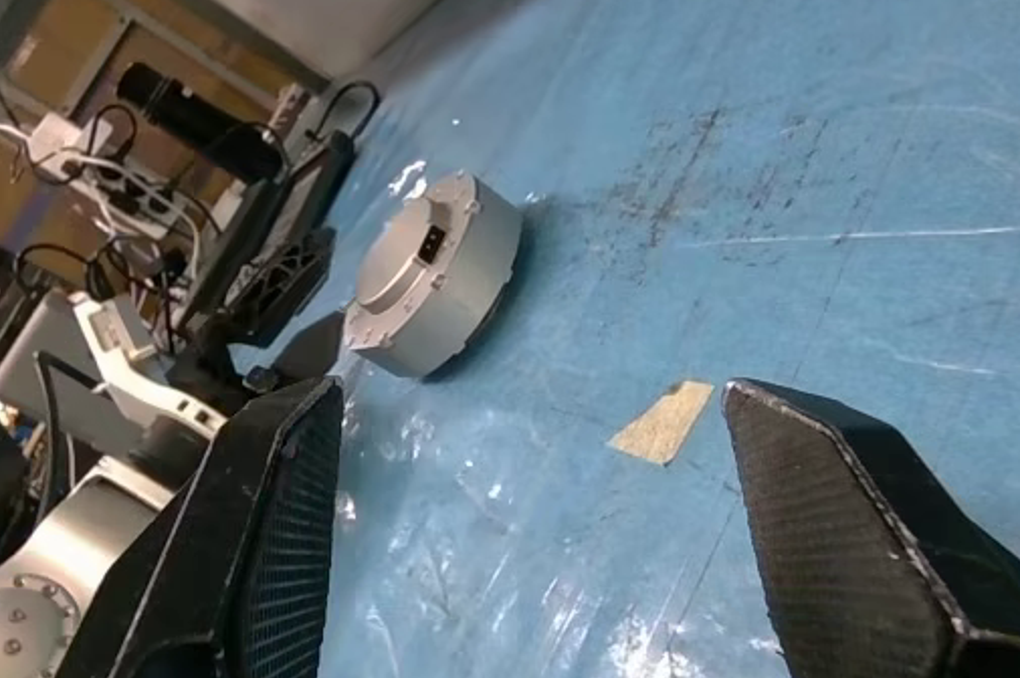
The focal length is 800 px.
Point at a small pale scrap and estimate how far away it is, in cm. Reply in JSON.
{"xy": [657, 434], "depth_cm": 21.5}
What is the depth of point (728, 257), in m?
0.23
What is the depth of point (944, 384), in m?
0.16
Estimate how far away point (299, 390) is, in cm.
9.4
